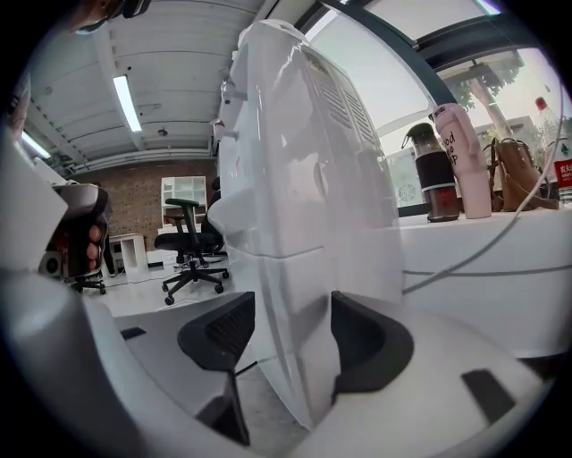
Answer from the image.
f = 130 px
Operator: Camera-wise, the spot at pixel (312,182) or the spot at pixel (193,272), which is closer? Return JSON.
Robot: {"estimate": "spot at pixel (312,182)"}
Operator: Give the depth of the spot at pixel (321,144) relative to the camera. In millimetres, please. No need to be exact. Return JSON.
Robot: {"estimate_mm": 112}
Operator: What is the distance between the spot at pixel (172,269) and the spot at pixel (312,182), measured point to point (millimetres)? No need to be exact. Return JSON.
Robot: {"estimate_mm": 2814}
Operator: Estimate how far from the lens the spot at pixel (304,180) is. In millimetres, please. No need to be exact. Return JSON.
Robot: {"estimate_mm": 101}
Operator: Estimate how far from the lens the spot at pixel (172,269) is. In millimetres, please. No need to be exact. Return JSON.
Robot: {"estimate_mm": 1862}
